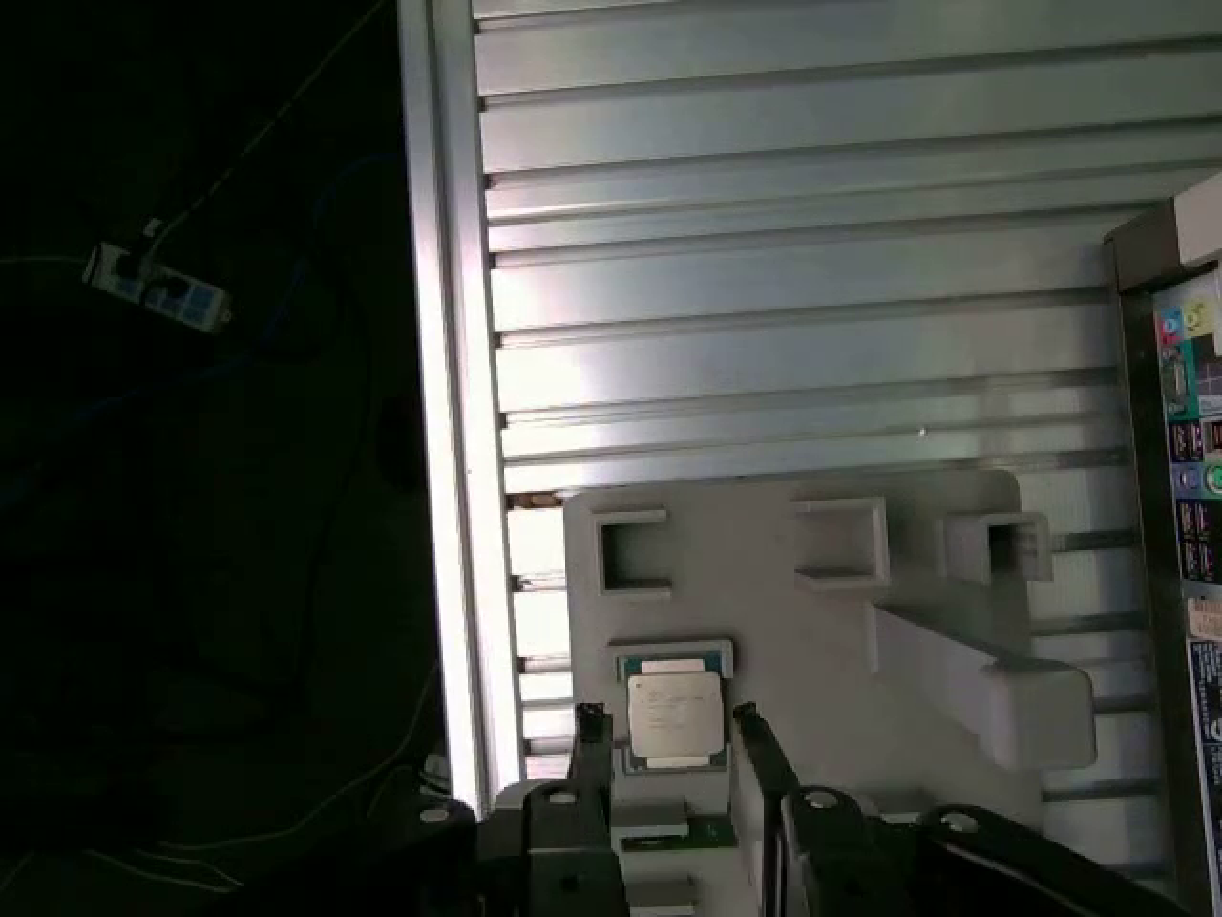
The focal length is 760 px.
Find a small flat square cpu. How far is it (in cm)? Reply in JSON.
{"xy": [678, 723], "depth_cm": 34.2}
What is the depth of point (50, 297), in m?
1.209
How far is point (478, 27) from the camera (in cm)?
37.7
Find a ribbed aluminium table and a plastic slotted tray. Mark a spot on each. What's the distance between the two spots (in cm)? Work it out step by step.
Ribbed aluminium table: at (764, 287), depth: about 36.7 cm
Plastic slotted tray: at (745, 575), depth: about 35.7 cm
Difference in the image plane: about 13.9 cm
Depth difference = 36.7 - 35.7 = 1.0 cm
Distance = sqrt(difference in the image plane^2 + depth difference^2) = sqrt(13.9^2 + 1.0^2) = 13.9 cm
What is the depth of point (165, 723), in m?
1.196
